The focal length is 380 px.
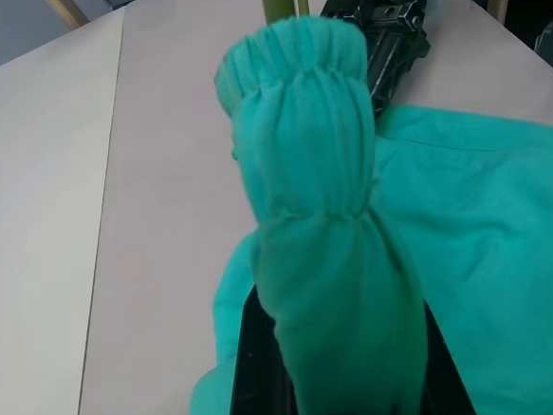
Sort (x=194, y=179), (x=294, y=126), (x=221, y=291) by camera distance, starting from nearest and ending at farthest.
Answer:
1. (x=294, y=126)
2. (x=221, y=291)
3. (x=194, y=179)

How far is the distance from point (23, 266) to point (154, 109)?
19.3cm

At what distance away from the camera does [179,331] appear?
241mm

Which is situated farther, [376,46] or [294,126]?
[376,46]

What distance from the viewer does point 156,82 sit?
1.389 ft

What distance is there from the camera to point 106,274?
11.32 inches

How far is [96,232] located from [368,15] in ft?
0.90

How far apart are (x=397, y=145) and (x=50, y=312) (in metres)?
0.29

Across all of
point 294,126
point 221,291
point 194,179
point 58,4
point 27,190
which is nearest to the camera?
point 294,126

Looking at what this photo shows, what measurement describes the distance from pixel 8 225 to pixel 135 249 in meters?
0.17

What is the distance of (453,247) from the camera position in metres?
0.21

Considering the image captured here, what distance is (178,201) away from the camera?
0.997 feet

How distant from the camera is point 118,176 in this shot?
1.154ft

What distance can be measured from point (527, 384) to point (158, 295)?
8.62 inches

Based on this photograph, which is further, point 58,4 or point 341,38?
point 58,4

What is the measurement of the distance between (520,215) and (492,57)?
14.5 cm

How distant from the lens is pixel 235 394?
67 millimetres

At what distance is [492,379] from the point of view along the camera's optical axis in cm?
17.1

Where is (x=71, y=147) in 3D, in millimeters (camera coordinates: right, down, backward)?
(-224, -66, -409)

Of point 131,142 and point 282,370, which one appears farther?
point 131,142

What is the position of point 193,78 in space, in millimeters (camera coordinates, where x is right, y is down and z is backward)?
(-89, -139, -403)

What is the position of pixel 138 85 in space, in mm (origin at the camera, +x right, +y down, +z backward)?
(-160, -141, -433)

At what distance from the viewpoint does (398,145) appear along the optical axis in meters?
0.26
